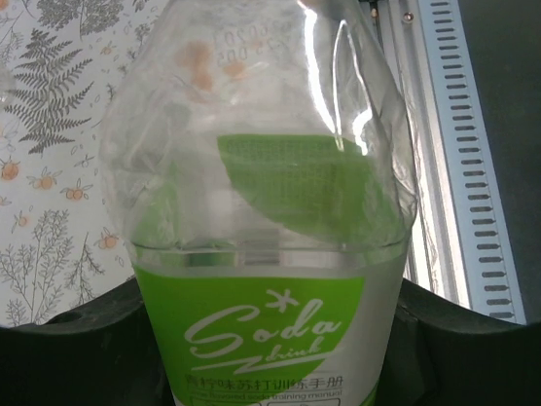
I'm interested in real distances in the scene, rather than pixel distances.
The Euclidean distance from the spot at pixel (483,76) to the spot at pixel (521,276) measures 19.0 cm.
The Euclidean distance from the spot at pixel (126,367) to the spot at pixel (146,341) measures 1.1 cm.
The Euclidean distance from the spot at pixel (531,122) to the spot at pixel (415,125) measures 10.4 cm.
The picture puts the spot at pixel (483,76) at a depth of 36.4 cm.
